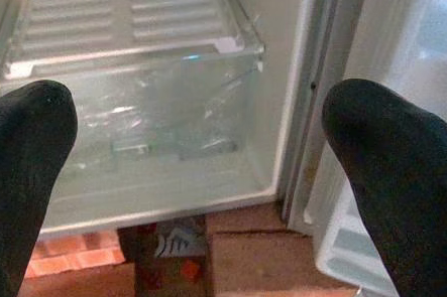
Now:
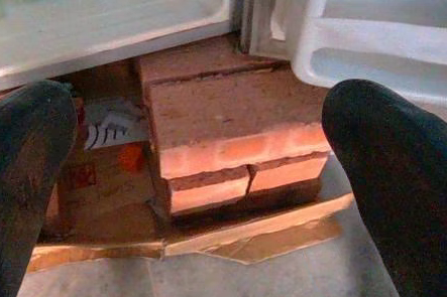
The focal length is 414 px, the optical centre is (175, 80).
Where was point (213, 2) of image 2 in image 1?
[264, 180]
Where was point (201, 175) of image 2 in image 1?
out of view
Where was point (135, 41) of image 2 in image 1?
[206, 205]
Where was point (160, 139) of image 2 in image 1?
[216, 283]
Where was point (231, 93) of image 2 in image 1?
[271, 252]
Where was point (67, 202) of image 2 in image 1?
out of view
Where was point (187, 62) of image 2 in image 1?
[241, 220]
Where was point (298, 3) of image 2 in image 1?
[317, 225]
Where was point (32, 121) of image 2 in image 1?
on the gripper
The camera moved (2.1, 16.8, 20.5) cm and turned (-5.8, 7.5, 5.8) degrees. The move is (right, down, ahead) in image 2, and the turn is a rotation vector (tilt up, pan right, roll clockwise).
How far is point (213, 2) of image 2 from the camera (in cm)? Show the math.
In image 1: (264, 180)
Lens distortion: small
With the camera's turn undone = (264, 180) rotated by (5.8, -7.5, -5.8) degrees = (215, 129)
Parallax in y = 129 - 2 = 127 px
Pixels from centre = 129 - 80 = 49 px
Depth = (focal length * move down - pixels from centre * move ahead) / parallax = (414 * 16.8 - 49 * 20.5) / 127 = (6955.2 - 1004.5) / 127 = 5950.7 / 127 = 46.9 cm
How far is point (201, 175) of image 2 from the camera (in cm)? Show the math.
In image 1: out of view, so can't triangulate
Estimated depth: about 45.3 cm
